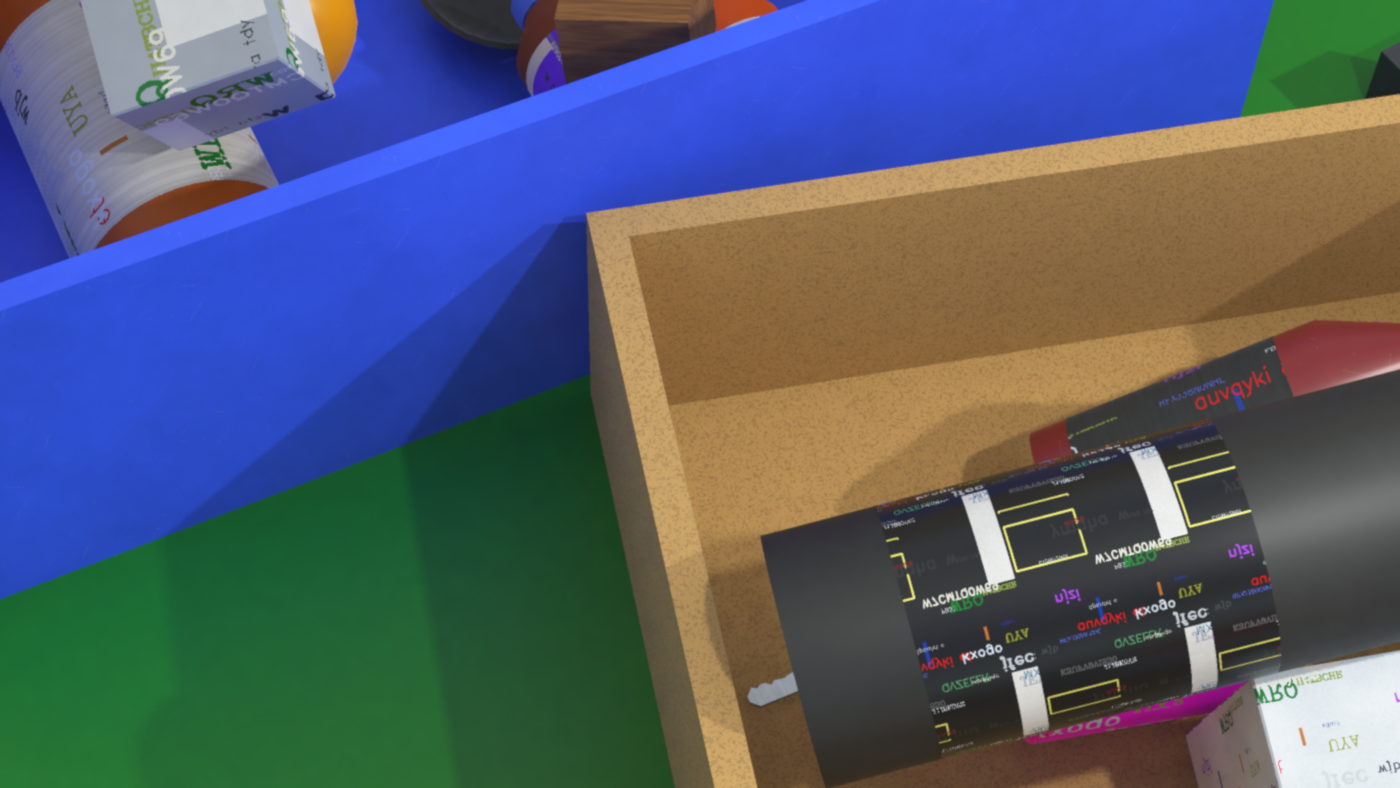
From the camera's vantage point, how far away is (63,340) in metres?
0.93

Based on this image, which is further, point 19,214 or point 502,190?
point 19,214

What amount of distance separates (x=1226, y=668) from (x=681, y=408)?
291 mm

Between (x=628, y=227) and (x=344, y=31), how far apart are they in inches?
6.10

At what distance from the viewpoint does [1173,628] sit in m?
0.86

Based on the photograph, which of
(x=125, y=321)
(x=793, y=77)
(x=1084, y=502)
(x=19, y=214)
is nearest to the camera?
(x=1084, y=502)

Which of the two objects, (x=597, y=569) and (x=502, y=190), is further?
(x=597, y=569)

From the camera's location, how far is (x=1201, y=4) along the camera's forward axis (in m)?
1.09

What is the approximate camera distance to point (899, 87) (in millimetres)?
1035

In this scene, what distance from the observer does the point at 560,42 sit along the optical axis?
104.4 cm

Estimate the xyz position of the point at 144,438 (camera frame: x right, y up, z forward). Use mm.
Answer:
(-207, -17, 992)

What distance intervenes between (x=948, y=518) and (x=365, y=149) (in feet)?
1.28

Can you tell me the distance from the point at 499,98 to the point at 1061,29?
260 mm

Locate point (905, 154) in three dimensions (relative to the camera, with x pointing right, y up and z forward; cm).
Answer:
(8.3, 9.6, 107.4)

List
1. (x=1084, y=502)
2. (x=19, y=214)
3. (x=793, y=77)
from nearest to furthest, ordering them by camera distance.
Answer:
(x=1084, y=502) → (x=793, y=77) → (x=19, y=214)

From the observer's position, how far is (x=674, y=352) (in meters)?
1.05

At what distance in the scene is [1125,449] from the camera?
884 millimetres

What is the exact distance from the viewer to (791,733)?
1.00m

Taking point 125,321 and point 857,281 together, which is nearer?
point 125,321

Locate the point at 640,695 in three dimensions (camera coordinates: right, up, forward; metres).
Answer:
(-0.023, -0.114, 1.013)

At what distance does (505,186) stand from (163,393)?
0.15 m

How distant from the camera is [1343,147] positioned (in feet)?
3.38

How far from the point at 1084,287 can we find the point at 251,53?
0.35 meters
